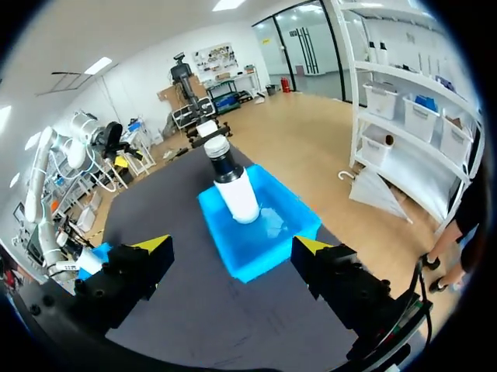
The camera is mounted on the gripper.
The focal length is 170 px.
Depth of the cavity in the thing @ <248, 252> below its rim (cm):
7 cm
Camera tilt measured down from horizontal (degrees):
42 deg
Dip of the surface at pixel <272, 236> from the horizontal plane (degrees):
2 deg
